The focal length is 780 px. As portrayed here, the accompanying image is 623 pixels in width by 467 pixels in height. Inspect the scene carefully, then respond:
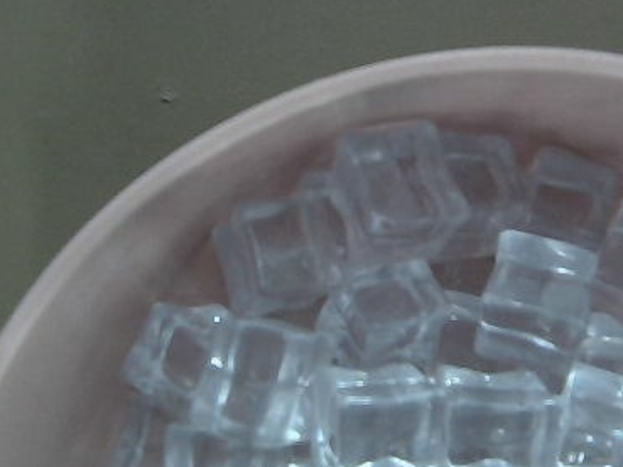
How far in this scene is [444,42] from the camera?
0.219 metres

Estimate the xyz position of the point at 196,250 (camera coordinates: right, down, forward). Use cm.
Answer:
(-2.4, 0.4, 17.1)

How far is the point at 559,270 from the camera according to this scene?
171 mm

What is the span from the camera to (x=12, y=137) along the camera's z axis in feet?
0.753

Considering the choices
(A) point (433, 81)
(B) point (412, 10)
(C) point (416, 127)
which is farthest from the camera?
(B) point (412, 10)

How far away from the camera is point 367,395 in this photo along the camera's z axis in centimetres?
16.9

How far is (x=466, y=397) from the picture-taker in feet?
0.554

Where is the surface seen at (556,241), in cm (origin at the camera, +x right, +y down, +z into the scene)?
(5.5, 0.2, 17.2)

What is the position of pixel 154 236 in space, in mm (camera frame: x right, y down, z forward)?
(-29, 1, 149)

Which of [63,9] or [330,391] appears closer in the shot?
[330,391]

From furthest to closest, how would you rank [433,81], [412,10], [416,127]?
[412,10] → [416,127] → [433,81]

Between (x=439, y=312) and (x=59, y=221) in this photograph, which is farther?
(x=59, y=221)

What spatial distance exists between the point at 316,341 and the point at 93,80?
10.5 centimetres

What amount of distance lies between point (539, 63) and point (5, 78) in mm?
160

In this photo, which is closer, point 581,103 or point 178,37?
point 581,103

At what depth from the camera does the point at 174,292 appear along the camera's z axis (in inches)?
7.05

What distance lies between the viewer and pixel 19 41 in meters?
0.225

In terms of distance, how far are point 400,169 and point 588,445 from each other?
0.073 meters

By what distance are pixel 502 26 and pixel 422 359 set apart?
10.2 centimetres

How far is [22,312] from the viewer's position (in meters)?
0.133

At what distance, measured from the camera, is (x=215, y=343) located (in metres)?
0.174

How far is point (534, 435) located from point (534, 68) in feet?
0.275

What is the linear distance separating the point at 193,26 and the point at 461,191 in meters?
0.098
